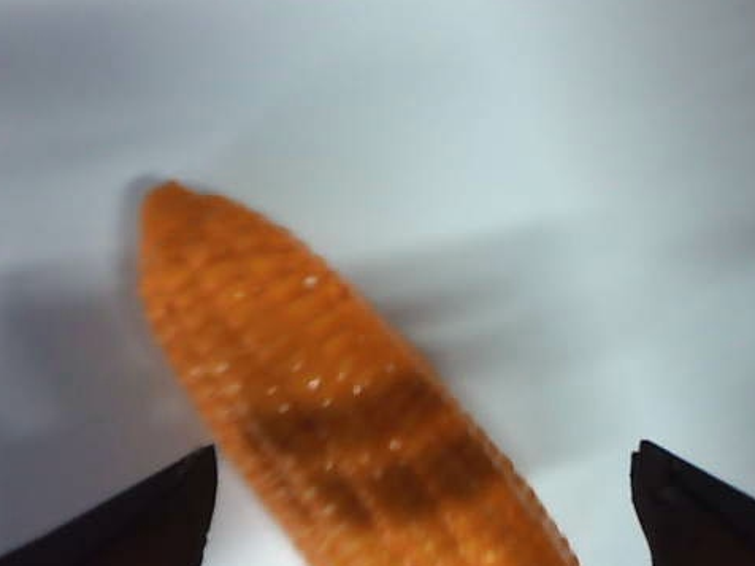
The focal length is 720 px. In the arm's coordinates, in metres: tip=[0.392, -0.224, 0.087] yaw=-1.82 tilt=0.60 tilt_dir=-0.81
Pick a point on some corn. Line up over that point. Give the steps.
Corn: pixel (432, 544)
Where the gripper would land: (409, 465)
Gap right in the image ≈ 0.004 m
Gap up in the image ≈ -0.016 m
Image right, in the arm's axes = (cos(yaw), sin(yaw)) = (cos(-1.82), sin(-1.82)) = (-0.247, -0.969)
Image up, in the arm's axes = (-sin(yaw), cos(yaw)) = (0.969, -0.247)
Move = gap right · image right + gap up · image up = 0.004 · (-0.247, -0.969) + (-0.016) · (0.969, -0.247) = (-0.016, 0.000) m
Target = tip + move = (0.392, -0.224) + (-0.016, 0.000) = (0.376, -0.224) m
Distance to move = √((-0.016)² + 0.000²) = 0.016 m
Lined up to begin with (within 0.02 m)? 0.016 < 0.02, so yes
